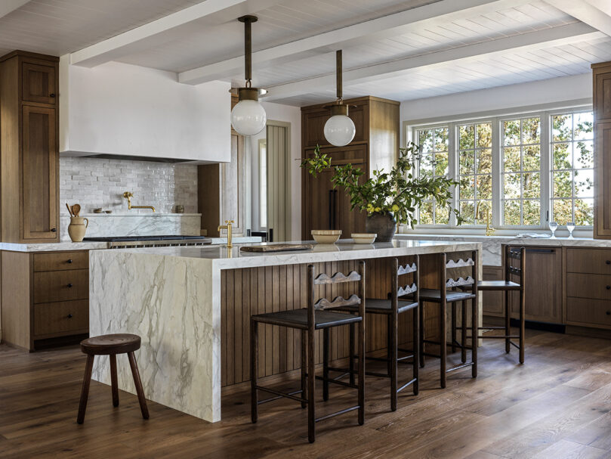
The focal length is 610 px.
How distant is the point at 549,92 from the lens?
655 cm

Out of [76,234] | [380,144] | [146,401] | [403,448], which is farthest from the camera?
[380,144]

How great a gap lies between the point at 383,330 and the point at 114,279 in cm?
213

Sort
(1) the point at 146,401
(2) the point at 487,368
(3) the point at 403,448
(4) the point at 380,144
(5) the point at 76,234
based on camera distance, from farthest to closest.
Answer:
(4) the point at 380,144 → (5) the point at 76,234 → (2) the point at 487,368 → (1) the point at 146,401 → (3) the point at 403,448

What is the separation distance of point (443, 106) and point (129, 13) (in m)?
4.25

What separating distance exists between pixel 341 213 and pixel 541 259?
2584 mm

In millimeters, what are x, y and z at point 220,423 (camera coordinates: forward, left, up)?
(3246, 454, -1041)

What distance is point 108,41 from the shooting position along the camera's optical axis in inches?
200

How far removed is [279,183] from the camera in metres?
8.21

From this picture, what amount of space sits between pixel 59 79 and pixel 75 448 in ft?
12.6

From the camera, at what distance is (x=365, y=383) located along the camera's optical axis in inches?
161

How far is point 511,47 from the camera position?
5065 millimetres

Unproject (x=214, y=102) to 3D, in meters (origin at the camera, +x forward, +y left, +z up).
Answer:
(6.61, 0.99, 1.39)

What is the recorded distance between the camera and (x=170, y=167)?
6.92m

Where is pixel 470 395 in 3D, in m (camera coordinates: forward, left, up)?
(3.79, -1.04, -1.04)

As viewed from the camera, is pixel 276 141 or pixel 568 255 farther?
pixel 276 141

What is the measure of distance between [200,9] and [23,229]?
8.69ft

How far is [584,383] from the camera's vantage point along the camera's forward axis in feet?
13.3

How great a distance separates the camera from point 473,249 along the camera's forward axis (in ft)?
15.9

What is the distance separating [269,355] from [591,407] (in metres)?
1.97

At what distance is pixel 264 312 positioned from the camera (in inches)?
154

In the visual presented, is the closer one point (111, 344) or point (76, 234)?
point (111, 344)

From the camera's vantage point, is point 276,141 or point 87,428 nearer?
point 87,428
